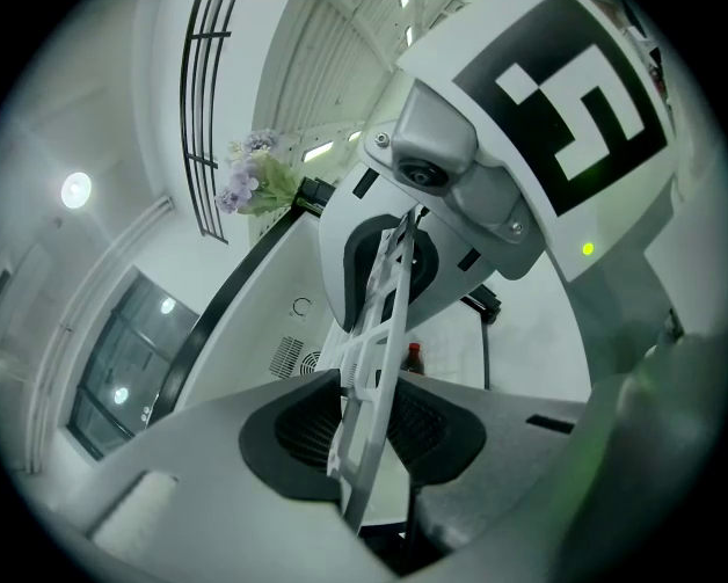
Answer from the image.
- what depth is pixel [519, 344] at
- About 28.1 cm from the camera.
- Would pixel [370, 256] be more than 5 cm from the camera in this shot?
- yes
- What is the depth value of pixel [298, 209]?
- Looks like 26.0 cm.
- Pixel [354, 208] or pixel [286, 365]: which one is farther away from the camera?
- Pixel [286, 365].
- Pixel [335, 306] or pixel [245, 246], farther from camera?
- Pixel [245, 246] is further away.
